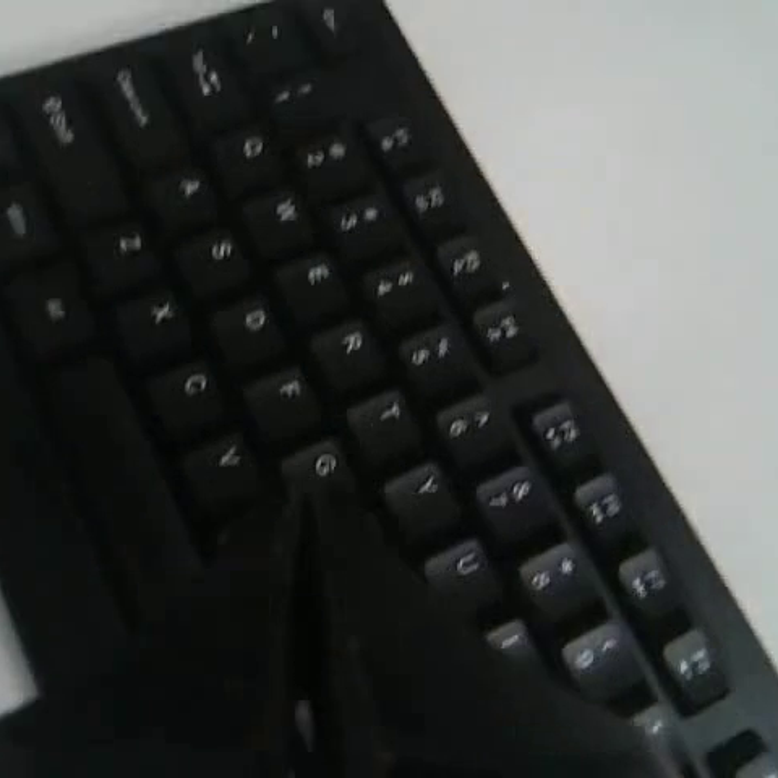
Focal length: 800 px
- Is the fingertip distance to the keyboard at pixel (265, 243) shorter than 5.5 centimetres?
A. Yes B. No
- B. No
